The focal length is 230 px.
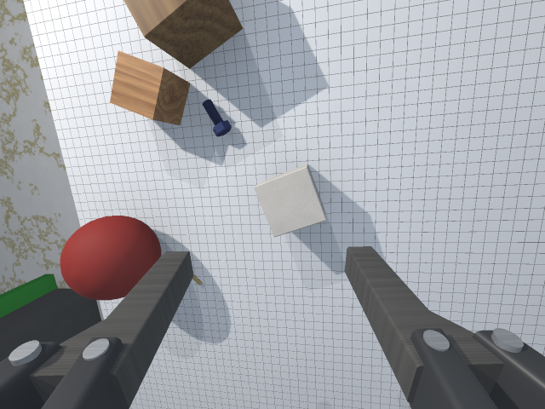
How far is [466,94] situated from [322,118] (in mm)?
94

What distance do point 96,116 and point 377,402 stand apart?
365 mm

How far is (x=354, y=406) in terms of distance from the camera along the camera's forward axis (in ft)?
0.718

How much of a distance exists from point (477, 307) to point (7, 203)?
176.9cm

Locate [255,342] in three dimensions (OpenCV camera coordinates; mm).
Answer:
(-17, 135, 222)

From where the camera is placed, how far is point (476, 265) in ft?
0.567

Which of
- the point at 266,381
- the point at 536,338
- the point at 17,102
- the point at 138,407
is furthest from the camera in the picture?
the point at 17,102

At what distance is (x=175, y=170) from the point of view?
197mm

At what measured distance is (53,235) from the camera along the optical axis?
1.129m

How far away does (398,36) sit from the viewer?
0.150 meters

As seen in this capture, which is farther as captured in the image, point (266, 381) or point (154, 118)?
point (266, 381)

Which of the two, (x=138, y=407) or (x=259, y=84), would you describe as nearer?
(x=259, y=84)

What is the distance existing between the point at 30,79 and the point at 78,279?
134.5cm

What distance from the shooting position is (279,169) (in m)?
0.182

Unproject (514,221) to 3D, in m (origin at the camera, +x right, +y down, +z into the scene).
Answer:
(0.173, 0.012, 0.162)

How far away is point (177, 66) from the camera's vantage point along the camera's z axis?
0.583ft

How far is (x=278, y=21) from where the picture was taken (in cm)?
16.0
